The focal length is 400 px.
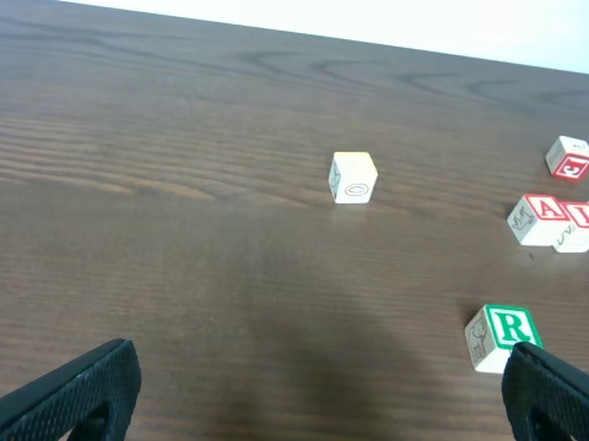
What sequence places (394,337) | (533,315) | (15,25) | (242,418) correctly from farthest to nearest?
1. (15,25)
2. (533,315)
3. (394,337)
4. (242,418)

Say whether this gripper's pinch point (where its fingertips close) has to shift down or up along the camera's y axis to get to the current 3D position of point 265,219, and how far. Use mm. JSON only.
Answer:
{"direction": "up", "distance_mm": 34}

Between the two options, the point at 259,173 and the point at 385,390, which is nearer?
the point at 385,390

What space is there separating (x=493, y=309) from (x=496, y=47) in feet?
1.712

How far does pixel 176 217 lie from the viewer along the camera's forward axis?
0.977ft

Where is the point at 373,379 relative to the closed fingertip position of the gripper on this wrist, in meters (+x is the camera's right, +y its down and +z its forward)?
(0.041, 0.058, 0.133)

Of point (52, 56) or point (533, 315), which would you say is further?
point (52, 56)

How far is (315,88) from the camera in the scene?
0.453 metres

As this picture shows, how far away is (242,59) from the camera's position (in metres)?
0.482

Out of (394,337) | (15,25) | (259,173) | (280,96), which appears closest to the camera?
(394,337)

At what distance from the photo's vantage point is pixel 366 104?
443mm

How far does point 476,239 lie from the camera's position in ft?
1.034

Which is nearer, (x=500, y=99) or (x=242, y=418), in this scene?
(x=242, y=418)

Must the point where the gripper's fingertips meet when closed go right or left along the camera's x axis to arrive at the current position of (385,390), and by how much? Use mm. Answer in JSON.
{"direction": "right", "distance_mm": 48}

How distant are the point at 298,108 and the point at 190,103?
0.109 meters

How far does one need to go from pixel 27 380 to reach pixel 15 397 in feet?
0.582

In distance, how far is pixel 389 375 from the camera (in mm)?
230

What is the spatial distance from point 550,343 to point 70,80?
1.562 feet

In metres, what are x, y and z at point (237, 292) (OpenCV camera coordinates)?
(-0.036, 0.046, 0.259)

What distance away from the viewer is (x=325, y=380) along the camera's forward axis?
22.5 centimetres

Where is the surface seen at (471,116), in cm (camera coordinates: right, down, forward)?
(20.8, -12.2, 45.4)

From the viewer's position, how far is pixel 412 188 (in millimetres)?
351

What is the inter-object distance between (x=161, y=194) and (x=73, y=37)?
0.290 meters

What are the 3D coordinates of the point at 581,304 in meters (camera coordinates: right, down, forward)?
(0.213, 0.062, 0.281)

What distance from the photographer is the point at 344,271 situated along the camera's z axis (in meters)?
0.279

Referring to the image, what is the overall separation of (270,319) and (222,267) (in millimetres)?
50

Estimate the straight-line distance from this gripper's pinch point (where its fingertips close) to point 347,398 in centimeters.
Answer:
14.2
